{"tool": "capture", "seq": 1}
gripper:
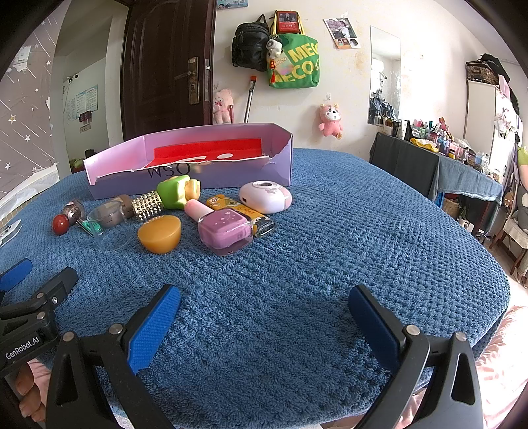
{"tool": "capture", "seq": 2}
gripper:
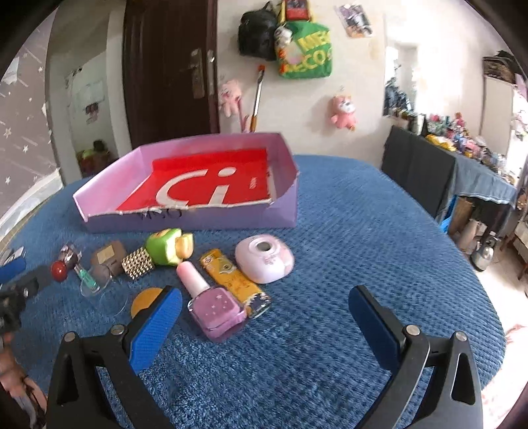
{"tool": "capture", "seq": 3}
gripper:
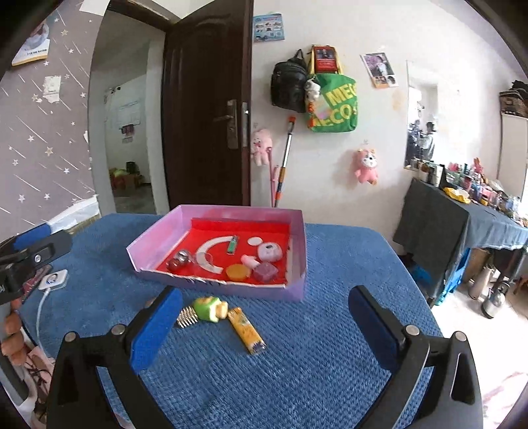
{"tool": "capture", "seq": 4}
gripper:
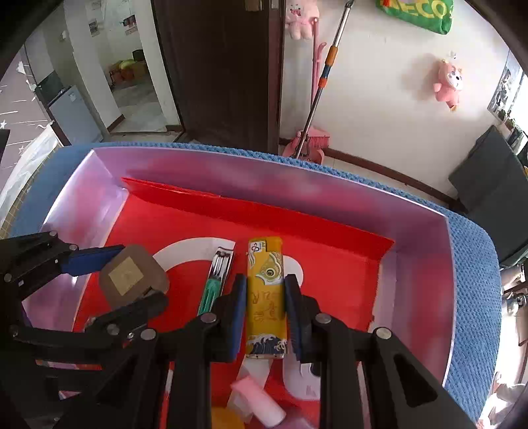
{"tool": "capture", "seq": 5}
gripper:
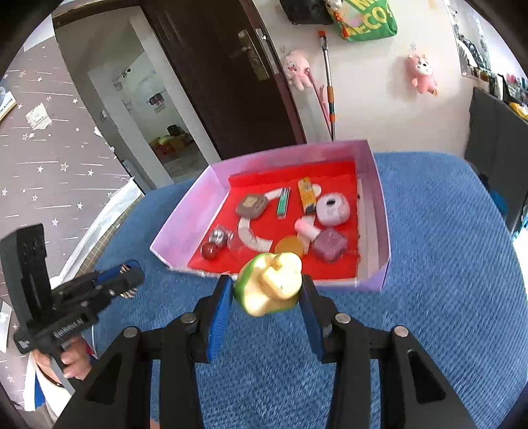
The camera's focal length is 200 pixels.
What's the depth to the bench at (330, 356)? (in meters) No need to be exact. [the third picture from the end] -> About 0.21 m from the camera.
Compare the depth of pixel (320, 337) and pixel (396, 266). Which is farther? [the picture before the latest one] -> It would be pixel (396, 266).
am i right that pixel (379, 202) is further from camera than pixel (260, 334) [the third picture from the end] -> yes
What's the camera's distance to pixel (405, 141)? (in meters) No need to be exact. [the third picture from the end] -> About 1.11 m.
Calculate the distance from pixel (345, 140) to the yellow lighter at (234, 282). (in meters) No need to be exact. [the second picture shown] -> It's about 1.39 m.
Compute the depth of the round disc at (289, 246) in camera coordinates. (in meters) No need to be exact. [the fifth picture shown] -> Close to 0.25 m.
